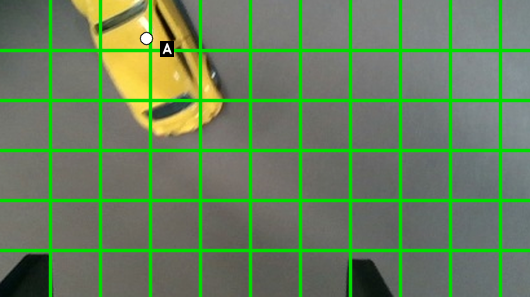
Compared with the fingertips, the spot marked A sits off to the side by 31 mm to the left.
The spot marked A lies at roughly 241 mm from the camera.
